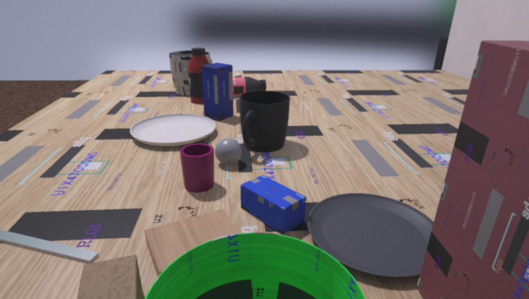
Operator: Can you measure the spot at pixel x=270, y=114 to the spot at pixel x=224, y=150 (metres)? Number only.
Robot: 0.09
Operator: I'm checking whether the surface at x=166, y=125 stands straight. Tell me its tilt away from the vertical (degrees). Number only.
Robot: 89
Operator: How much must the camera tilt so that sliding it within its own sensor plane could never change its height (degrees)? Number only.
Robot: 66
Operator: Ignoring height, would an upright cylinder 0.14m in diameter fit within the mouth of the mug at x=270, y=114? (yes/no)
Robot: No.
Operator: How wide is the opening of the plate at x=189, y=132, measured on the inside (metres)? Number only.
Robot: 0.15
